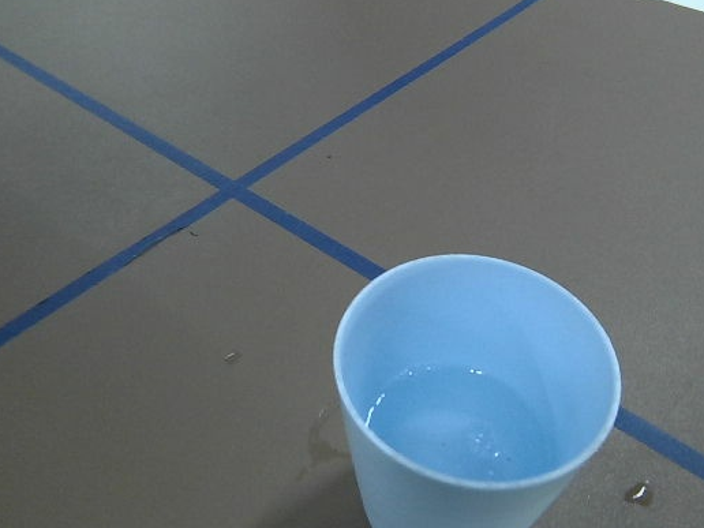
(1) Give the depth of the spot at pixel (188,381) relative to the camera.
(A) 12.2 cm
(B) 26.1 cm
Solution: B
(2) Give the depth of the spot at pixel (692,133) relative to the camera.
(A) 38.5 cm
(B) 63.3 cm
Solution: A
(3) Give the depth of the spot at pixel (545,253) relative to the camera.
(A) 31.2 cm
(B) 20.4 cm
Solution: A
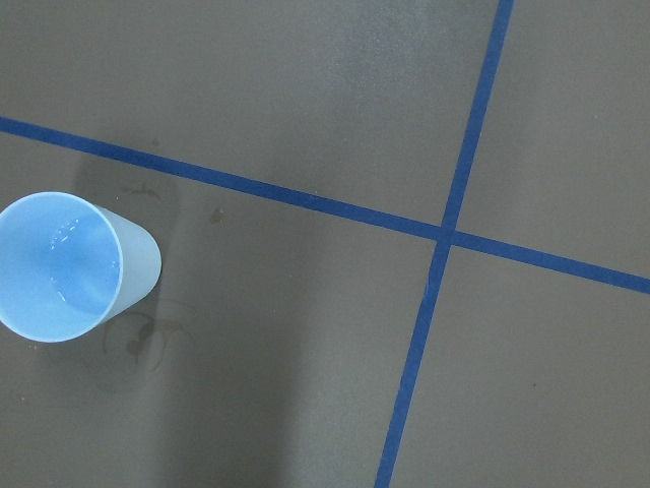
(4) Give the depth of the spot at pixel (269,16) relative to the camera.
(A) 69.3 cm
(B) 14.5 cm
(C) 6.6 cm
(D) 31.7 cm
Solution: D
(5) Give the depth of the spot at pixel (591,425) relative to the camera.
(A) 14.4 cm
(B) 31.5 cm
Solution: B
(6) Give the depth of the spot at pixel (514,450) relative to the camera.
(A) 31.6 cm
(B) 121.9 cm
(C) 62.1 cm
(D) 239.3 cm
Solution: A
